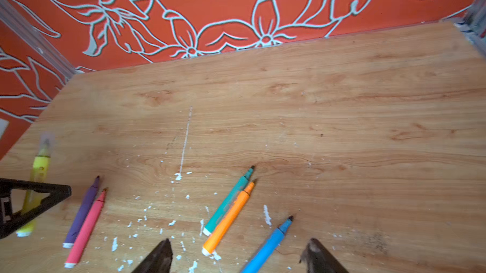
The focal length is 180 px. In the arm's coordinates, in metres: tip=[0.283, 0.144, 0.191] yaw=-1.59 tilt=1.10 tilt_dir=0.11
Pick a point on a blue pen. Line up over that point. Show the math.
Blue pen: at (259, 258)
Spot straight below the gripper: (271, 268)
Error right in the image: about -0.012 m
Error up in the image: about 0.009 m
Image right, in the arm's axes = (cos(yaw), sin(yaw)) = (cos(-1.59), sin(-1.59)) = (-0.019, -1.000)
Image up, in the arm's axes = (-sin(yaw), cos(yaw)) = (1.000, -0.019)
Move = error right * image right + error up * image up = -0.012 * (-0.019, -1.000) + 0.009 * (1.000, -0.019) = (0.009, 0.012) m
Target = tip + move = (0.283, 0.144) + (0.009, 0.012) = (0.292, 0.156) m
Distance to move = sqrt(0.009^2 + 0.012^2) = 0.015 m
Lined up to begin with (within 0.02 m)? 0.015 < 0.02, so yes
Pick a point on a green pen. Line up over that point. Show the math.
Green pen: at (229, 201)
Spot straight below the gripper: (271, 268)
Error right in the image: about -0.053 m
Error up in the image: about 0.082 m
Image right, in the arm's axes = (cos(yaw), sin(yaw)) = (cos(-1.59), sin(-1.59)) = (-0.019, -1.000)
Image up, in the arm's axes = (-sin(yaw), cos(yaw)) = (1.000, -0.019)
Move = error right * image right + error up * image up = -0.053 * (-0.019, -1.000) + 0.082 * (1.000, -0.019) = (0.083, 0.051) m
Target = tip + move = (0.283, 0.144) + (0.083, 0.051) = (0.366, 0.195) m
Distance to move = sqrt(0.083^2 + 0.051^2) = 0.097 m
Lined up to begin with (within 0.02 m)? 0.097 >= 0.02, so no
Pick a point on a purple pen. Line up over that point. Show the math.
Purple pen: at (82, 212)
Spot straight below the gripper: (271, 268)
Error right in the image: about -0.332 m
Error up in the image: about 0.088 m
Image right, in the arm's axes = (cos(yaw), sin(yaw)) = (cos(-1.59), sin(-1.59)) = (-0.019, -1.000)
Image up, in the arm's axes = (-sin(yaw), cos(yaw)) = (1.000, -0.019)
Move = error right * image right + error up * image up = -0.332 * (-0.019, -1.000) + 0.088 * (1.000, -0.019) = (0.094, 0.330) m
Target = tip + move = (0.283, 0.144) + (0.094, 0.330) = (0.377, 0.474) m
Distance to move = sqrt(0.094^2 + 0.330^2) = 0.343 m
Lined up to begin with (within 0.02 m)? 0.343 >= 0.02, so no
